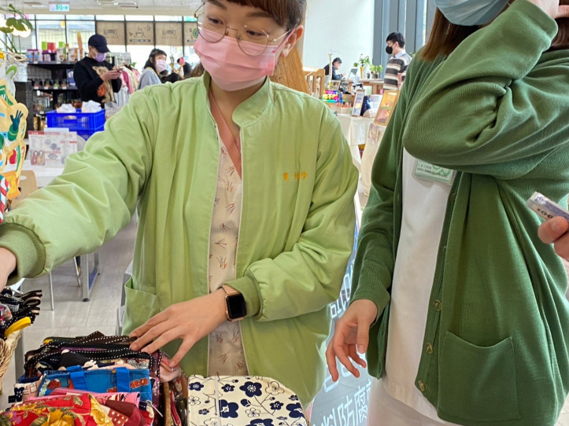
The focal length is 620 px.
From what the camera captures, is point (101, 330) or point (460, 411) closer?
point (460, 411)

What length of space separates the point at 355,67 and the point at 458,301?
12.9 meters

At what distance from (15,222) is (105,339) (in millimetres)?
326

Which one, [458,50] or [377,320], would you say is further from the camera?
[377,320]

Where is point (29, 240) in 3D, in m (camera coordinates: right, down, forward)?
(-0.42, 0.05, 1.00)

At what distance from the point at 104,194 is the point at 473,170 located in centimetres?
68

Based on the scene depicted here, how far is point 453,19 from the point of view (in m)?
1.24

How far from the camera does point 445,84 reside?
3.44ft

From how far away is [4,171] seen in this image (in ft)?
3.27

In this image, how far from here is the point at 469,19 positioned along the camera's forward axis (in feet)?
4.02

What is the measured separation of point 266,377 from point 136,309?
325mm

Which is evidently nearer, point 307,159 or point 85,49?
point 307,159

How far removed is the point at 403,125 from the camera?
1.35 meters

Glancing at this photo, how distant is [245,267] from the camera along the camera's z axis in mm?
1299

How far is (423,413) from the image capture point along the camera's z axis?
1220 mm

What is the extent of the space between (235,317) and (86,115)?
13.7 ft

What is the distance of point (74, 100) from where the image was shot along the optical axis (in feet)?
28.1

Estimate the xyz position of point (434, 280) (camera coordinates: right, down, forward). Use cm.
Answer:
(28, 12, 118)

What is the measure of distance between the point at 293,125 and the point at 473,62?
431 mm

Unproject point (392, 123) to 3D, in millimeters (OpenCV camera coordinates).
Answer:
(240, -201, 1395)

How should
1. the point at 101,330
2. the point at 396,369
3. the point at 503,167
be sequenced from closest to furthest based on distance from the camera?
the point at 503,167
the point at 396,369
the point at 101,330

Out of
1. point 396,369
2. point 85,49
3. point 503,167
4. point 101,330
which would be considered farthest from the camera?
point 85,49

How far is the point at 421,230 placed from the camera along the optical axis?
1.22m
